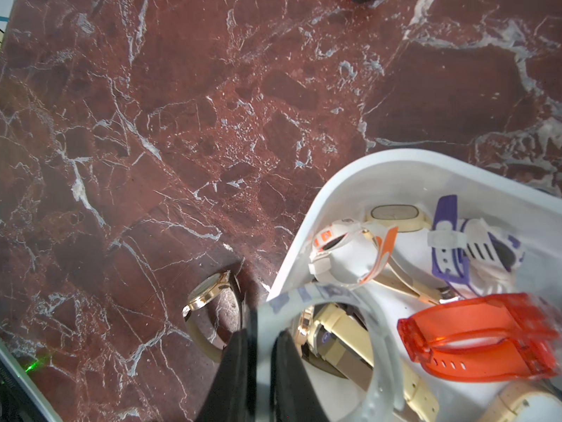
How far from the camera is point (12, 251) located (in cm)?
29.0

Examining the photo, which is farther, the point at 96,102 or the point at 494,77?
the point at 96,102

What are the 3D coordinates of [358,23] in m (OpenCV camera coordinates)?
(0.060, -0.139, 0.193)

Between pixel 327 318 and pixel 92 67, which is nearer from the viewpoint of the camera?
pixel 327 318

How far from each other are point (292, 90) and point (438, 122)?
0.371 feet

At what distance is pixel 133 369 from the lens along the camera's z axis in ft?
0.821

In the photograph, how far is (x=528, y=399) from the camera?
0.154m

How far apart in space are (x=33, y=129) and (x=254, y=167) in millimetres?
308

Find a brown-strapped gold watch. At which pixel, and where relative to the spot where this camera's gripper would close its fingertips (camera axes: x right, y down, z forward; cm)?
(210, 292), offset (-4.9, 1.3, 9.4)

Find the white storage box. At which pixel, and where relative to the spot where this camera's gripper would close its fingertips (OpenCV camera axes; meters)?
[329, 188], offset (0.035, -0.061, 0.039)

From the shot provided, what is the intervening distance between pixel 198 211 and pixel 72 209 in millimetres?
175

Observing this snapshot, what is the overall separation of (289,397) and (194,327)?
177 millimetres

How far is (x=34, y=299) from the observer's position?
283 millimetres

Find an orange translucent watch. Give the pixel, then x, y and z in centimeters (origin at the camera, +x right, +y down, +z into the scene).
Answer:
[486,336], at (10.8, 6.2, 13.8)

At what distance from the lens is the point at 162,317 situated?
241 mm

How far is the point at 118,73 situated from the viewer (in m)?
0.244

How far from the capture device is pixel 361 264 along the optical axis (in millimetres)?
190

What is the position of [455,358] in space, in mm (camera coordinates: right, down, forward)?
(106, 84, 159)

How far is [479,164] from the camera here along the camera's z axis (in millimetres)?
180

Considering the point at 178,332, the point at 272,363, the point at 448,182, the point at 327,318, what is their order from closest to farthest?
the point at 272,363 → the point at 448,182 → the point at 327,318 → the point at 178,332
